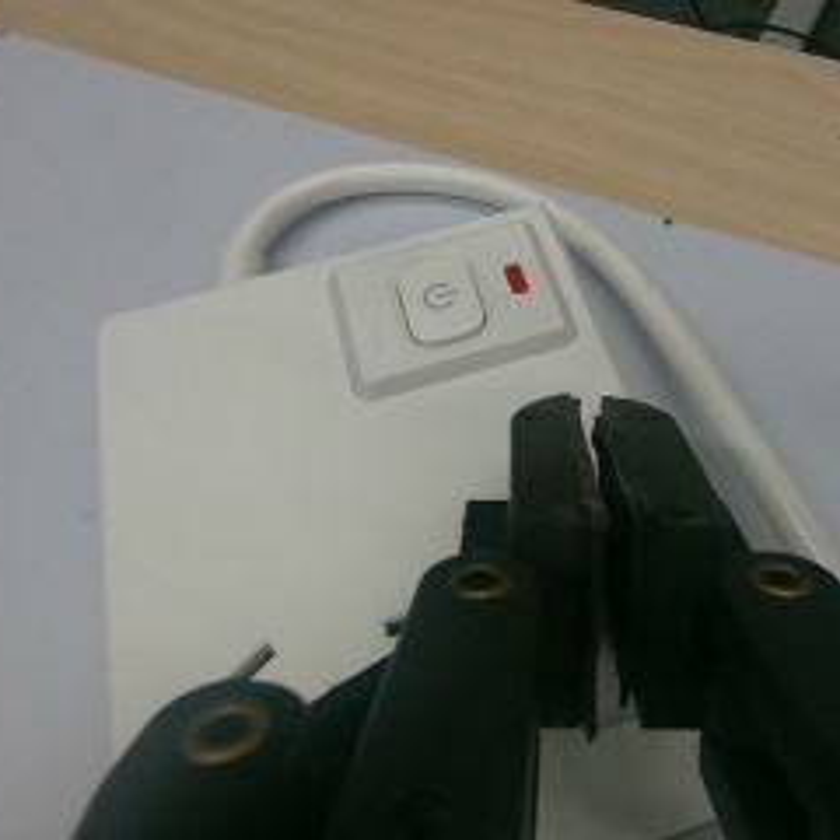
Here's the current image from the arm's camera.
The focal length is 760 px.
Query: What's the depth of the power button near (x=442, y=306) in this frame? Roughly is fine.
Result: About 13 centimeters.
